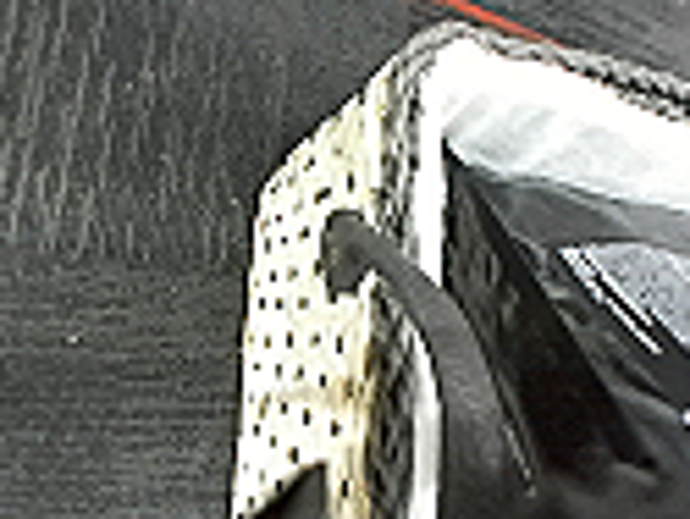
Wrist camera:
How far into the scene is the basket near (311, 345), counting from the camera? Around 0.199m
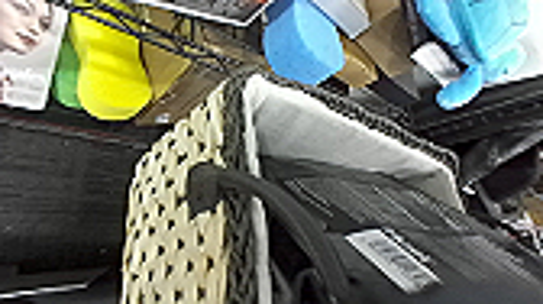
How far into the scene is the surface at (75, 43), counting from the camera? Around 0.515m
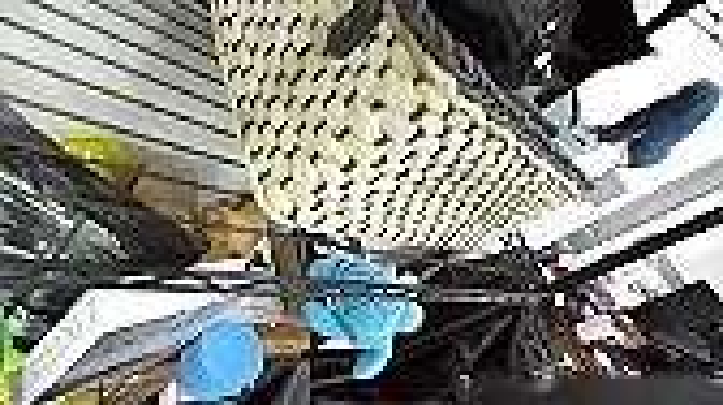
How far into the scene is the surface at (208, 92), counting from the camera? Around 0.546m
